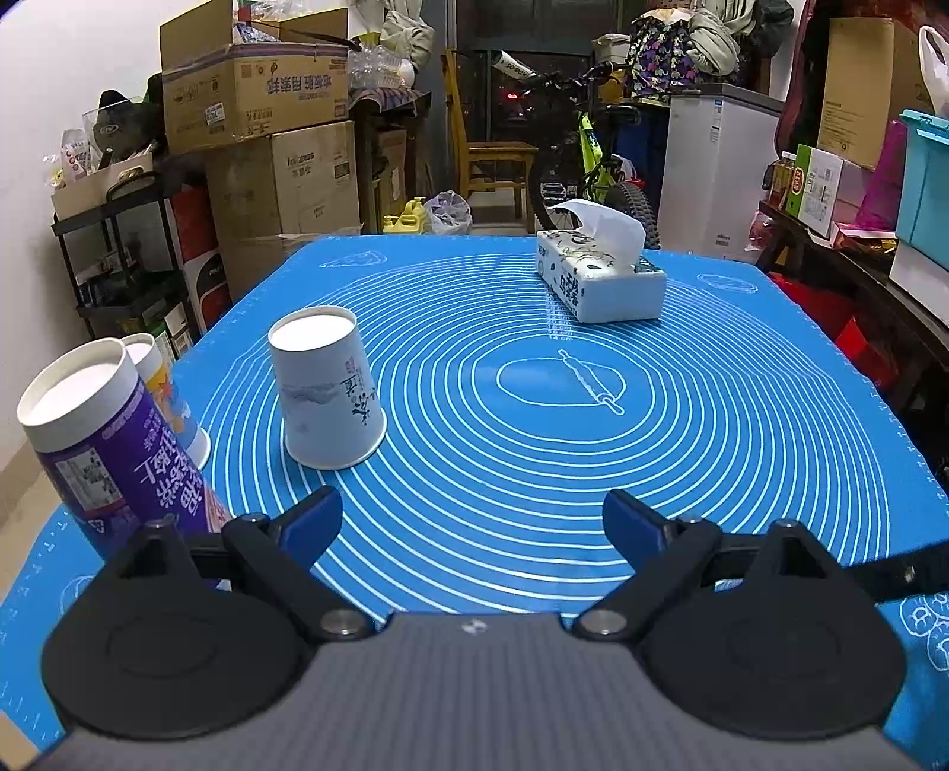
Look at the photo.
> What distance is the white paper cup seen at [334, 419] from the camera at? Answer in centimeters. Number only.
23.5
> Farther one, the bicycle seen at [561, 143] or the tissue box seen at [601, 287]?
bicycle
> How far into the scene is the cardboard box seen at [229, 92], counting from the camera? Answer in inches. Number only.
26.1
